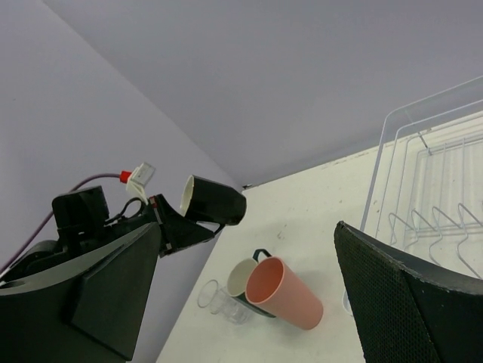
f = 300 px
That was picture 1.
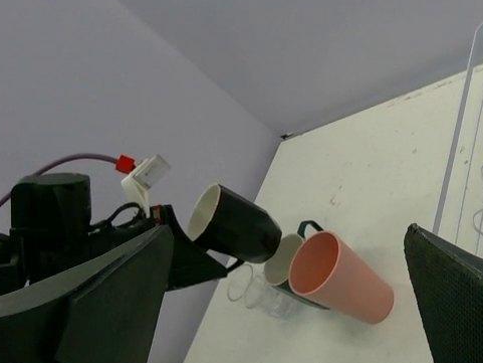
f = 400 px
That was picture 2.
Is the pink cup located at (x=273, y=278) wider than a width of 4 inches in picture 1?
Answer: no
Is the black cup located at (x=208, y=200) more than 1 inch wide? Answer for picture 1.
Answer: yes
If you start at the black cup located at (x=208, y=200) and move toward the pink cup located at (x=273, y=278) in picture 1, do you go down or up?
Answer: down
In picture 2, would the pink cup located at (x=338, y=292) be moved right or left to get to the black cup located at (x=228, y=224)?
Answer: left
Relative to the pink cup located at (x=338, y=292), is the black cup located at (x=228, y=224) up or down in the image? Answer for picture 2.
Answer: up
